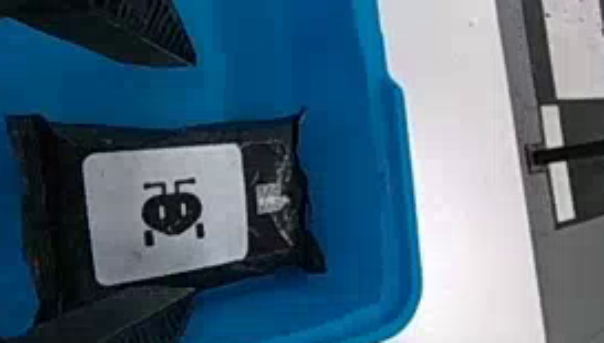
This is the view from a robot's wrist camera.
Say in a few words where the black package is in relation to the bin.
Inside the blue bin

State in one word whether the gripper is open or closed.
Open

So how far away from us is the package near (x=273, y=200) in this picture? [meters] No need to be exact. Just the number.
0.24

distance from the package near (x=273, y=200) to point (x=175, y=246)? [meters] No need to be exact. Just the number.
0.05

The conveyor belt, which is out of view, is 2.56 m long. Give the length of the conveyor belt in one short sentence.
The conveyor belt is 2.56 m long.

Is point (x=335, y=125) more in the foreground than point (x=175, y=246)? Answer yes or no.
No

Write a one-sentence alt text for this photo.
A gripper reaches toward a black package with a white label in a blue bin.

